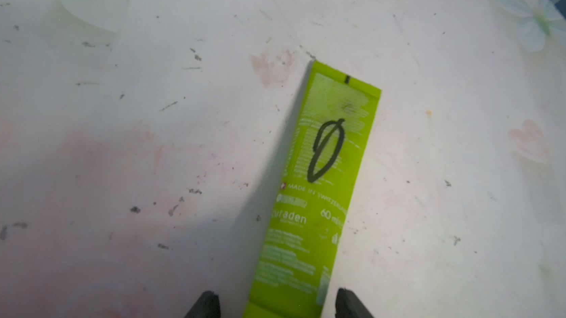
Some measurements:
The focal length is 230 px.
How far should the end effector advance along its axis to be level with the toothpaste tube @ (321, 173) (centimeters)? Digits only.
3.6
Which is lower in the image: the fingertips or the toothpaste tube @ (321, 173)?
the fingertips
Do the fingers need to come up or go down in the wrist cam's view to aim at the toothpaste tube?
up
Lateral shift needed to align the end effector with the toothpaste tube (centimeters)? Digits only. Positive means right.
2.2
